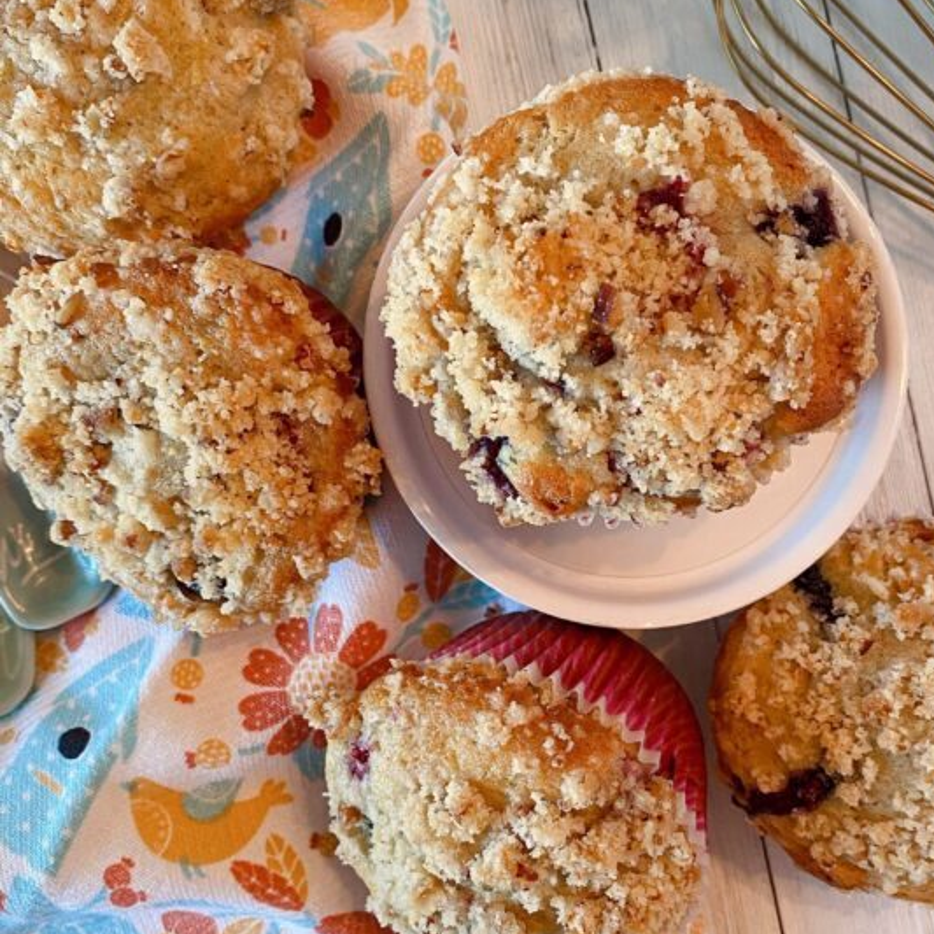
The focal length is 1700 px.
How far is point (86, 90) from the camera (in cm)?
29.7
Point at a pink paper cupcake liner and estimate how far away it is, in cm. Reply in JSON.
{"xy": [605, 689], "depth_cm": 32.5}
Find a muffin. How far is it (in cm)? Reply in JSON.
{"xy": [631, 304], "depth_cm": 27.3}
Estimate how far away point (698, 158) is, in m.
0.276
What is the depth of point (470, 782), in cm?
30.0
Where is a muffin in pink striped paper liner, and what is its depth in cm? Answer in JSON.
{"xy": [523, 806], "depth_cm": 29.9}
